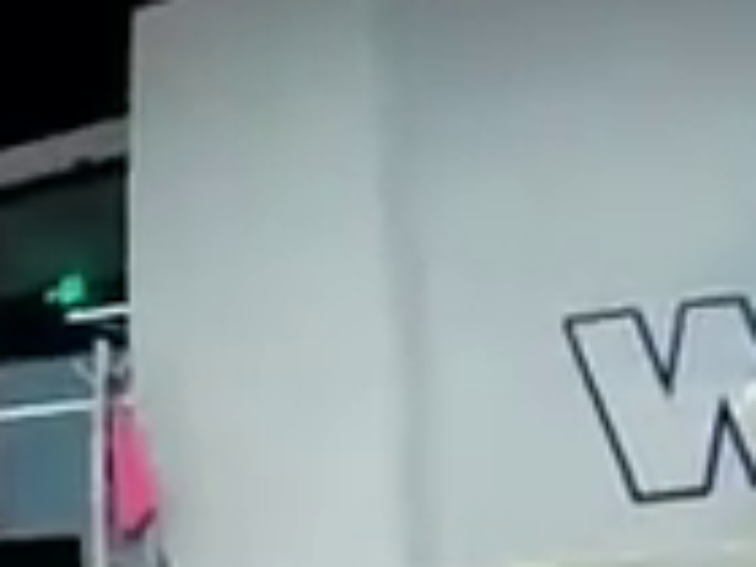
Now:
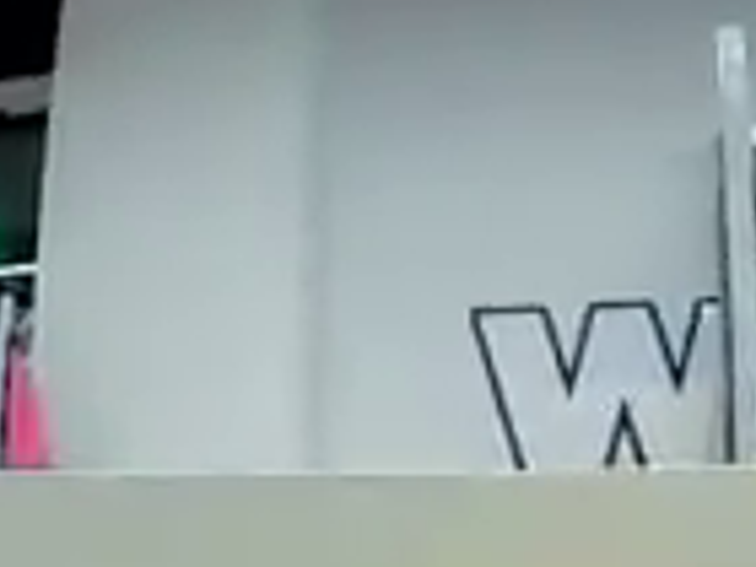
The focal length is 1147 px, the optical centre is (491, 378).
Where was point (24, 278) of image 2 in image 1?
[118, 319]
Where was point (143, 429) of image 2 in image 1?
[245, 463]
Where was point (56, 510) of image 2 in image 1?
out of view
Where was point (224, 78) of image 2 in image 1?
[298, 108]
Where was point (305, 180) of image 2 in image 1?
[388, 203]
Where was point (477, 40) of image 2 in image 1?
[547, 49]
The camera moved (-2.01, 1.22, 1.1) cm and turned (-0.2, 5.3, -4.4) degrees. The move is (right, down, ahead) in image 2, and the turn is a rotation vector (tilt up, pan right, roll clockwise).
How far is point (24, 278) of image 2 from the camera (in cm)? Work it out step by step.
In image 1: (118, 319)
Lens distortion: too large to triangulate
Depth by eye: about 322.2 cm
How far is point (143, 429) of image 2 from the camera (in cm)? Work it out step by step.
In image 1: (245, 463)
Lens distortion: too large to triangulate
Depth by eye: about 257.5 cm
